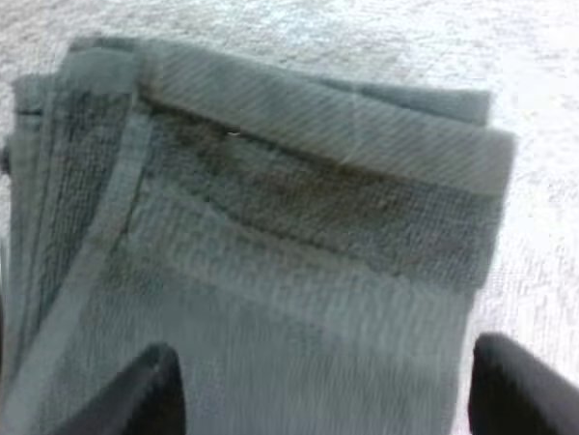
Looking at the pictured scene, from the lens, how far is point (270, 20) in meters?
0.199

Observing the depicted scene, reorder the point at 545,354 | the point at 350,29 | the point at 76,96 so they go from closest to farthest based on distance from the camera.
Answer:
1. the point at 76,96
2. the point at 350,29
3. the point at 545,354

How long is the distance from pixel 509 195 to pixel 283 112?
12.5cm

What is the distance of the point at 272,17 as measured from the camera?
0.654 feet

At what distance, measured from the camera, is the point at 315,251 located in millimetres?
135

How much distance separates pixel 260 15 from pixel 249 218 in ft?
0.307

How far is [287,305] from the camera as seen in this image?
0.133 metres

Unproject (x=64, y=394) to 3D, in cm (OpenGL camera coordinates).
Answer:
(-5.0, -3.9, -13.1)

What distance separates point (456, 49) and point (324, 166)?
0.102 meters

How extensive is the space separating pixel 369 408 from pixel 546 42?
0.481ft

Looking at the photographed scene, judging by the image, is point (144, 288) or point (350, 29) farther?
point (350, 29)

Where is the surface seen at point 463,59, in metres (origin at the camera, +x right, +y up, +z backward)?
(0.061, 0.055, -0.207)

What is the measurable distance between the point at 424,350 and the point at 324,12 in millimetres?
119

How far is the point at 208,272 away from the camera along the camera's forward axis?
0.132 m

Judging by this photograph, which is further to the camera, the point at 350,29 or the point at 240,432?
the point at 350,29

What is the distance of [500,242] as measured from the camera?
0.735 ft

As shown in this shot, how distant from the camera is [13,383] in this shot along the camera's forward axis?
5.31 inches

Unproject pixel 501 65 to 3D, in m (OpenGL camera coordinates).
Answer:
(0.075, 0.054, -0.209)

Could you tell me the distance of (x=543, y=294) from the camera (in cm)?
23.1

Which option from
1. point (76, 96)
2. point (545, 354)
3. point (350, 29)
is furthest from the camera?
point (545, 354)

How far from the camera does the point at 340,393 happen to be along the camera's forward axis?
0.441ft

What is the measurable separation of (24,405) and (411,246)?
0.096m

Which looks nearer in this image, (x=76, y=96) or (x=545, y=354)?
(x=76, y=96)
